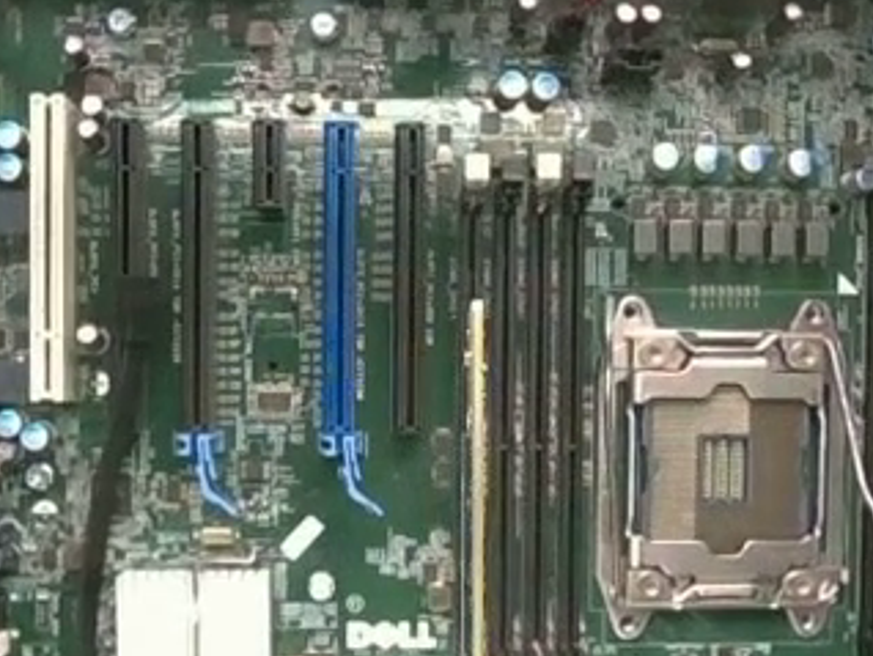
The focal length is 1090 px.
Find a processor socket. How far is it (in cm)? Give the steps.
Position in the image: (720, 446)
Edge pixels: (720, 330), (720, 607)
Apparent size = 607 - 330 = 277 px
Actual size: about 8.4 cm
Depth = focal length * actual size / apparent size = 1090 * 8.4 / 277 = 33.1 cm
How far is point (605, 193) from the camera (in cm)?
32.4
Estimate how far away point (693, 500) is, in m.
0.326
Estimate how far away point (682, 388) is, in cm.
32.2
